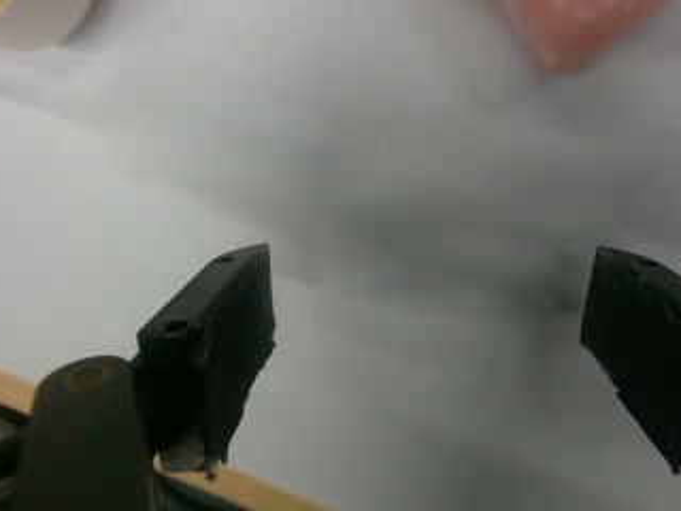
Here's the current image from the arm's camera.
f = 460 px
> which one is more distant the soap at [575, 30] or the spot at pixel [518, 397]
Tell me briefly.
My answer is the spot at pixel [518, 397].
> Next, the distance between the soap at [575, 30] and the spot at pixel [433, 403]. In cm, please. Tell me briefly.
Just about 9.6 cm.
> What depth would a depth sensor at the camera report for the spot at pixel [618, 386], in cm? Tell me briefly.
Approximately 8.0 cm.
